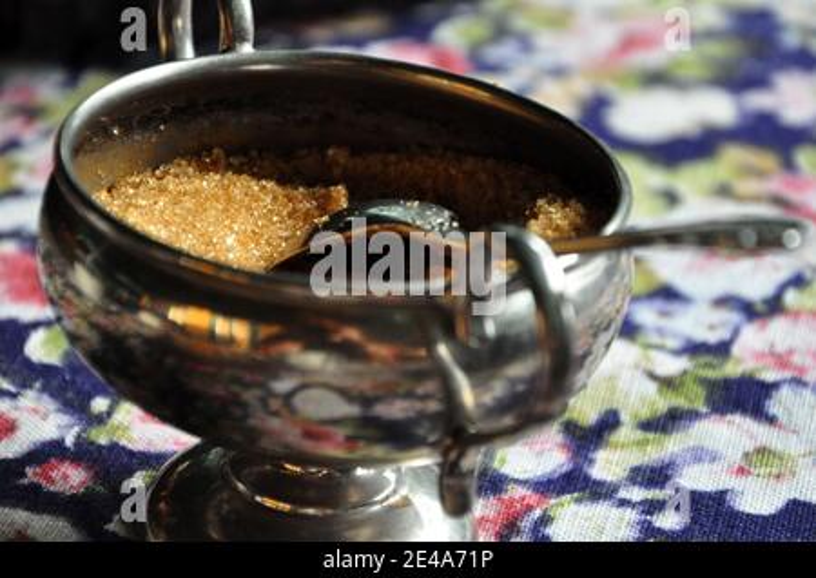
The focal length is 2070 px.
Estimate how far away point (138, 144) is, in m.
0.442
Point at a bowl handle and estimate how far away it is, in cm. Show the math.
Pixel: (550, 377)
Edges: (448, 511), (553, 254)
Size in pixels = √((553 − 448)² + (511 − 254)²) = 278 px
Actual size ≈ 4.9 cm
Distance from the camera = focal length × actual size / size in pixels = 2070 × 4.9 / 278 = 36.5 cm
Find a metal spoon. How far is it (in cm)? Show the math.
Pixel: (588, 243)
Edges: (276, 265), (809, 236)
Size in pixels = √((809 − 276)² + (265 − 236)²) = 534 px
Actual size ≈ 9.4 cm
Distance from the camera = focal length × actual size / size in pixels = 2070 × 9.4 / 534 = 36.4 cm
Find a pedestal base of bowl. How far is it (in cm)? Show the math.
Pixel: (296, 502)
Edges: (151, 495), (470, 520)
Size in pixels = √((470 − 151)² + (520 − 495)²) = 320 px
Actual size ≈ 6.7 cm
Distance from the camera = focal length × actual size / size in pixels = 2070 × 6.7 / 320 = 43.3 cm
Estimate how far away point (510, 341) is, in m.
0.377
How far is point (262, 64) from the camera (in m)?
0.449
